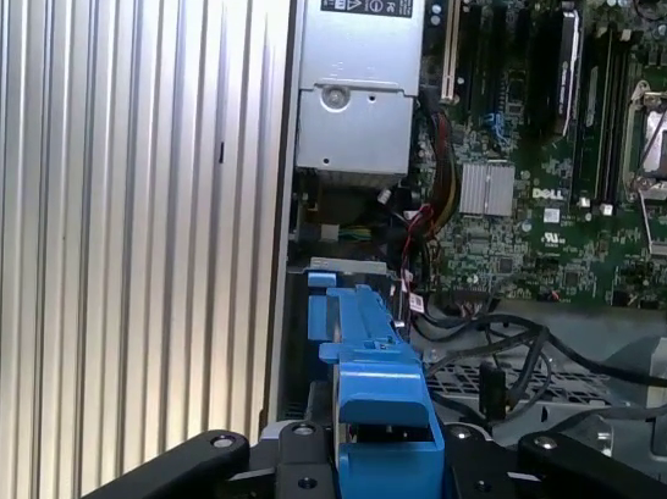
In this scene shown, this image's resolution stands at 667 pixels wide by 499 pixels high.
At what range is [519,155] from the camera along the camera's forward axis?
42.1 centimetres

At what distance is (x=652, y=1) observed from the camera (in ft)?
1.36

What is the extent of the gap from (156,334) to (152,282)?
1.98 inches

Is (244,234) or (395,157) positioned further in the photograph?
(244,234)

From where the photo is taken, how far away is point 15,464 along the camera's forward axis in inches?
18.00

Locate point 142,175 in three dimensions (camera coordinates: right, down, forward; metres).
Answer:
(-0.180, -0.070, 0.452)

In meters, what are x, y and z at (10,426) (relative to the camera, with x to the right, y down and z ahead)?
(-0.311, 0.171, 0.455)

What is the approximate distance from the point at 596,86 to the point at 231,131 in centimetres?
32.4

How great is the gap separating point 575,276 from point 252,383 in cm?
31.1

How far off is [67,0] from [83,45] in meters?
0.04

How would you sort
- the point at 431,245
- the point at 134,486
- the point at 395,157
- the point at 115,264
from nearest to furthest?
the point at 134,486
the point at 395,157
the point at 431,245
the point at 115,264

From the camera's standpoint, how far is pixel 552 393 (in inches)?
14.45

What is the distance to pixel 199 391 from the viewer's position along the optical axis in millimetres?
459

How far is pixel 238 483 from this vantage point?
0.10 metres

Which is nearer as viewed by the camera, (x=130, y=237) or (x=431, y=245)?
(x=431, y=245)

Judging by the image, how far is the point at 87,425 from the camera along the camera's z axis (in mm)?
457

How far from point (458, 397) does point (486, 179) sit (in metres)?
0.18

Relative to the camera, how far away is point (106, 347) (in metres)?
0.46

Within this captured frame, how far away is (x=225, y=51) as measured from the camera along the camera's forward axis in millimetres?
449

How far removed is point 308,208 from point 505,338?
0.23m

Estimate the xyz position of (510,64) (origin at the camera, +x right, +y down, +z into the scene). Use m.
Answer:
(0.152, -0.160, 0.418)

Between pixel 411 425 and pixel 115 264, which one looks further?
pixel 115 264

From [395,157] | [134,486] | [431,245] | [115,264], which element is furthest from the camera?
[115,264]
